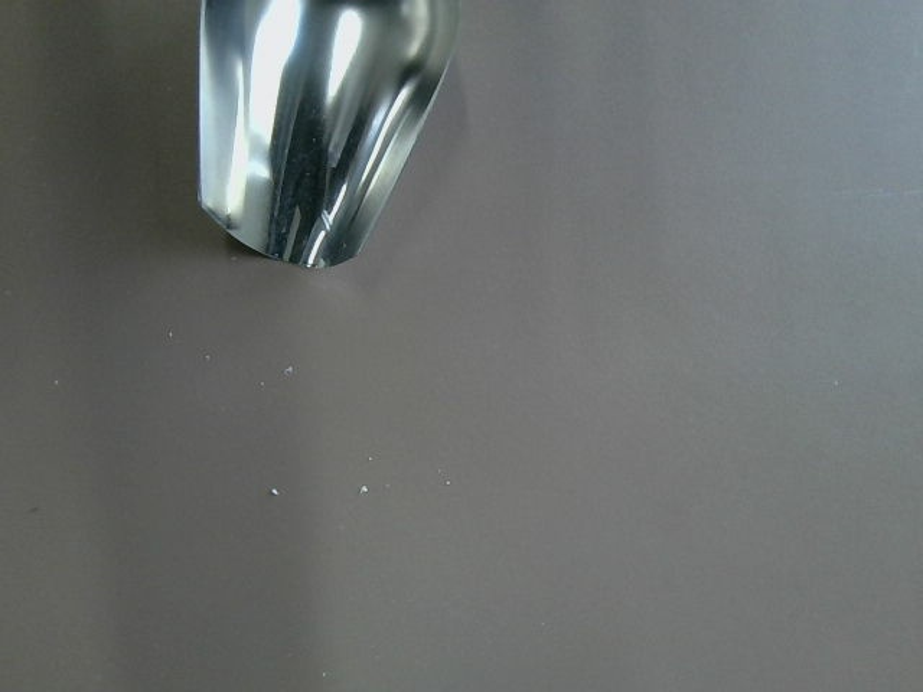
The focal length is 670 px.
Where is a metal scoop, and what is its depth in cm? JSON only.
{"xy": [318, 116], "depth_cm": 27.0}
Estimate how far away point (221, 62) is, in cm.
25.8
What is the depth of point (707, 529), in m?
0.308
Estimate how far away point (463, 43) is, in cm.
29.0
